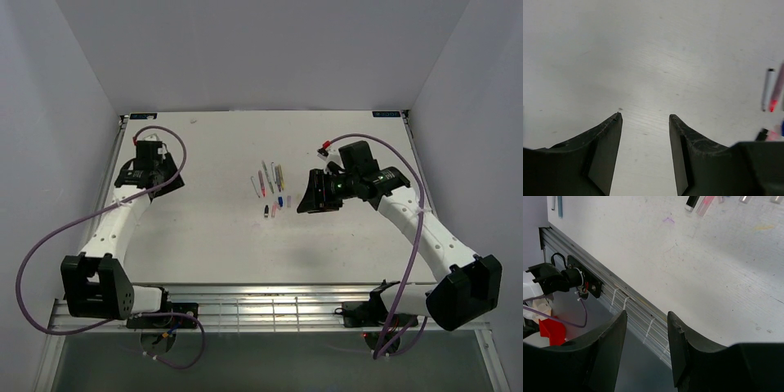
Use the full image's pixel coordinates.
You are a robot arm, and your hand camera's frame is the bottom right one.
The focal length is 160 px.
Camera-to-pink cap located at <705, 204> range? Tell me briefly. Looks like 261 mm.
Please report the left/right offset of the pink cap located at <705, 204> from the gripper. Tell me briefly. 90 mm right, approximately.
